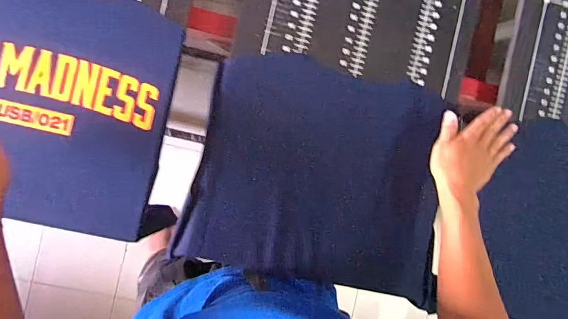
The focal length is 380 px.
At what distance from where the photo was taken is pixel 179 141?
4.479ft

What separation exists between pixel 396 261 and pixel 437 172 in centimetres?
18.1

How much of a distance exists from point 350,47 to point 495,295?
0.434m

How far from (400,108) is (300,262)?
311mm

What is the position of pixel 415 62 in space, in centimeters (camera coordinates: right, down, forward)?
(22.8, -16.9, 65.1)

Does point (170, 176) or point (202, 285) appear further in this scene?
point (170, 176)

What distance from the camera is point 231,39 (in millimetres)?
635

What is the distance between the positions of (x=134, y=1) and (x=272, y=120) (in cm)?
29.9

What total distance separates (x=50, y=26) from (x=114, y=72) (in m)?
0.122

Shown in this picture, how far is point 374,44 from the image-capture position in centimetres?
64.8

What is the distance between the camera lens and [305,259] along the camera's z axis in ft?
2.083

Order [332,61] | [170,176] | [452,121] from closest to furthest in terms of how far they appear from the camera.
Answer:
1. [452,121]
2. [332,61]
3. [170,176]

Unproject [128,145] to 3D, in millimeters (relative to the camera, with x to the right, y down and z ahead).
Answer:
(-249, -23, 615)

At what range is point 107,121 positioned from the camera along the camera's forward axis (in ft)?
2.020

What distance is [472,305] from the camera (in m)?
0.490

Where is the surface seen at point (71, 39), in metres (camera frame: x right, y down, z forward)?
(-0.343, -0.195, 0.621)

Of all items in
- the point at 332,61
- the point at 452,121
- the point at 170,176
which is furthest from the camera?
the point at 170,176

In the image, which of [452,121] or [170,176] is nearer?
[452,121]

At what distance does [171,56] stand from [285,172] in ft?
0.879

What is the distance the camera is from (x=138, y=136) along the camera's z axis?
618mm

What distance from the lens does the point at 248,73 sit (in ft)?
2.069

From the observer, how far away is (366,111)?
642mm
